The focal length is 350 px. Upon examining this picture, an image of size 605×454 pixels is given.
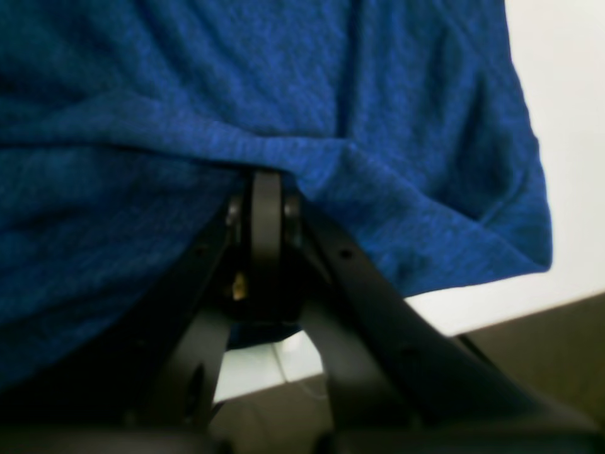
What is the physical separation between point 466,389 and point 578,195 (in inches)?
5.95

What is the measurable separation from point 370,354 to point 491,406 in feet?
0.057

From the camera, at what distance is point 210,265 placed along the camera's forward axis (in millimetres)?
76

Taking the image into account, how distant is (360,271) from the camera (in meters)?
0.076

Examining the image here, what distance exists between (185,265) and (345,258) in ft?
0.122

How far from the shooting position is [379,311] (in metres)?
0.065

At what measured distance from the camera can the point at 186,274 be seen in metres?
0.073

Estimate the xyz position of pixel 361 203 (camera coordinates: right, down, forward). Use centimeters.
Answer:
(2.0, -0.8, 12.3)

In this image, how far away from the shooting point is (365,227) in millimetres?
124

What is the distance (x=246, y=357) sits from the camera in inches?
5.49

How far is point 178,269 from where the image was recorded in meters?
0.074

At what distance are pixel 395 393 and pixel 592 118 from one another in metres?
0.167

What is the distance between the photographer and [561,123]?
0.155 meters

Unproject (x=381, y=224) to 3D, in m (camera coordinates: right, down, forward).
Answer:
(0.027, -0.001, 0.124)

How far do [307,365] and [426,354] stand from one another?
0.096 m

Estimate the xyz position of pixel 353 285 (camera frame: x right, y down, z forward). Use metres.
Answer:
(0.010, 0.012, 0.071)

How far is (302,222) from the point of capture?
0.310 ft
